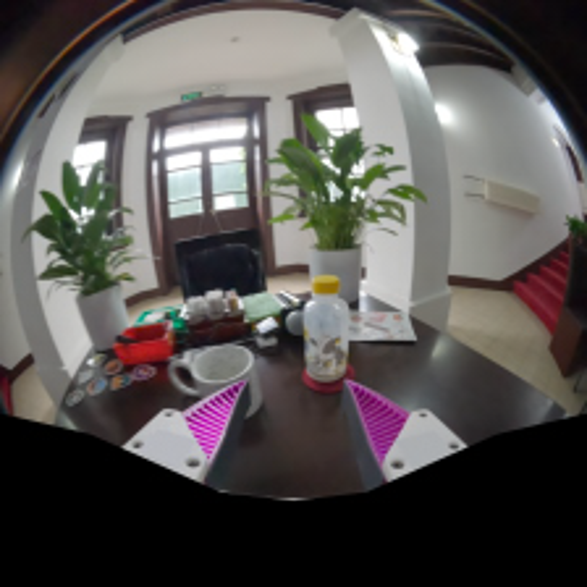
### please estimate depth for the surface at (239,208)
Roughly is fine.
Approx. 3.5m

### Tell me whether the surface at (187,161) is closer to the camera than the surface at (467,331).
No

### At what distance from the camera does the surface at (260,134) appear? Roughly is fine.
Approx. 2.8m

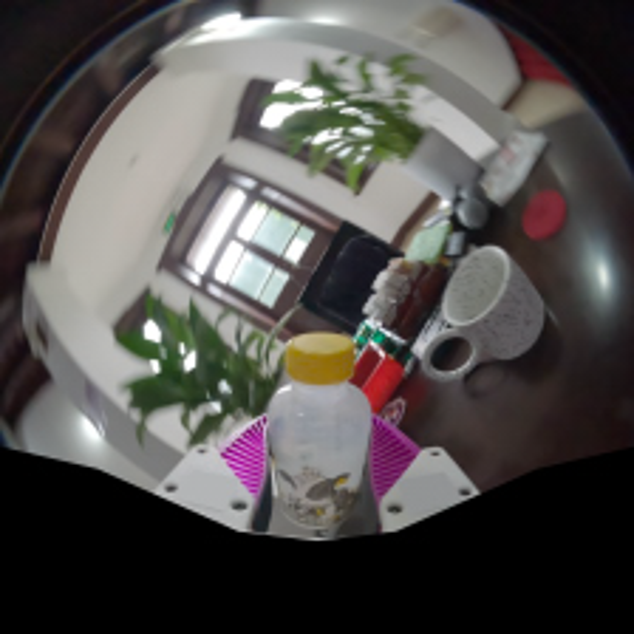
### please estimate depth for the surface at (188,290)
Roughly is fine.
Approx. 3.2m

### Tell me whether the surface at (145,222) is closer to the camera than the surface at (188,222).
Yes

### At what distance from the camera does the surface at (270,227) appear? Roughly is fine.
Approx. 3.5m

